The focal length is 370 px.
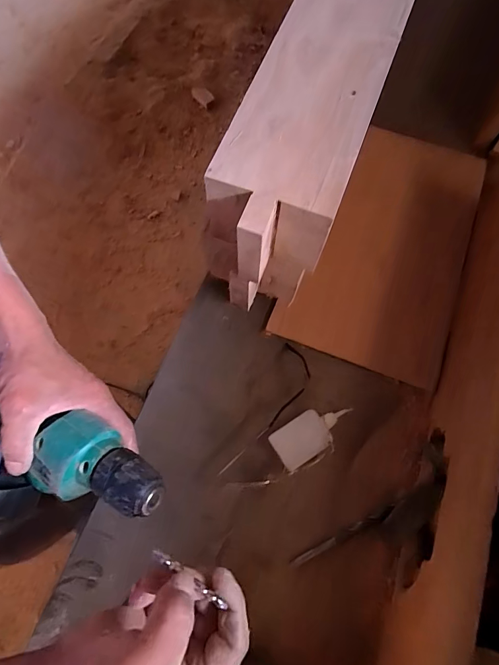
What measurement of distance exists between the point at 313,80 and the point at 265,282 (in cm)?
17.7

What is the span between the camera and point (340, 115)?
0.280 meters

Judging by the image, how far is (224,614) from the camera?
0.257 metres

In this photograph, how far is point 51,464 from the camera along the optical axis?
0.981 ft

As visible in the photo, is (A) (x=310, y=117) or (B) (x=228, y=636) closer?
(B) (x=228, y=636)

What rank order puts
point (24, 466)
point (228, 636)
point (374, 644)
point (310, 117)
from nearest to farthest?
point (228, 636)
point (310, 117)
point (24, 466)
point (374, 644)

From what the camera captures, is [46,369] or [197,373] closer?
[46,369]

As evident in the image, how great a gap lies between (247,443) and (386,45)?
0.405m

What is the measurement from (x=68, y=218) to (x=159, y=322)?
600 millimetres

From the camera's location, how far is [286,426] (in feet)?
1.469

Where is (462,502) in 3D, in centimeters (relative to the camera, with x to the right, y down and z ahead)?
(20.0, 15.9, 35.5)

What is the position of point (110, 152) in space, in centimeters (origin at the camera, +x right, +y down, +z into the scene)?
(-62.5, -80.9, 165.8)

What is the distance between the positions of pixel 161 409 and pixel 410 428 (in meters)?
0.298

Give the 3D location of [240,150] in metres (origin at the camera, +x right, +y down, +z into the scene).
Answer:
(-0.007, -0.135, 0.274)

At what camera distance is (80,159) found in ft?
5.632

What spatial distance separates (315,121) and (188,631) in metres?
0.352

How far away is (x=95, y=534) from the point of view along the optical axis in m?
0.421

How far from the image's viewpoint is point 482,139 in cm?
57.8

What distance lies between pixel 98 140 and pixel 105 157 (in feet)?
0.325

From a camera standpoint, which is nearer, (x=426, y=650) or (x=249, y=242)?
(x=249, y=242)

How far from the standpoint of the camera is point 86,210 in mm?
1485

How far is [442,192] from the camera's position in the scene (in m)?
0.543

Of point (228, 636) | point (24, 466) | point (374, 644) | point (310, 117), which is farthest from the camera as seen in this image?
point (374, 644)
